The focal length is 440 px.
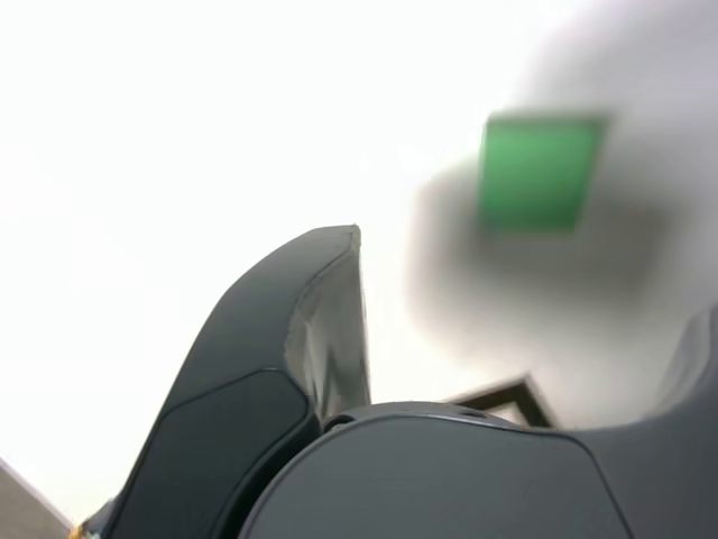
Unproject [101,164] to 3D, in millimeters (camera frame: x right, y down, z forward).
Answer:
(-157, -65, 269)

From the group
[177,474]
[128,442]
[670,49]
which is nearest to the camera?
[177,474]

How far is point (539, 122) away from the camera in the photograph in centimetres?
19.4

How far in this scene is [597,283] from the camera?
0.725 ft

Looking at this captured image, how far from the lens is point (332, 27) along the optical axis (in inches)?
7.86

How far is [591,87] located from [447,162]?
0.07 meters

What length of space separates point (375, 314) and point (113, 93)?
0.20 m

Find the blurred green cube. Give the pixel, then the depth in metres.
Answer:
(540, 173), 0.204 metres

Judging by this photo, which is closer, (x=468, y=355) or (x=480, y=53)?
(x=480, y=53)

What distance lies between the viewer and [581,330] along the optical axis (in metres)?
0.23

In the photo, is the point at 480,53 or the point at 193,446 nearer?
the point at 193,446

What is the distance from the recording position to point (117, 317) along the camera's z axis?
32.8 centimetres

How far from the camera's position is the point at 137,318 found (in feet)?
1.06

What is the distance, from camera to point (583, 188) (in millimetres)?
202

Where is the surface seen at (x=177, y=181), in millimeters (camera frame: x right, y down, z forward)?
(-106, -53, 259)

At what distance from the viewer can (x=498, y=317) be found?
9.63 inches

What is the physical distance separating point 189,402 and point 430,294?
0.19m

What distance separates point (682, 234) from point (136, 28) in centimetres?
28.7
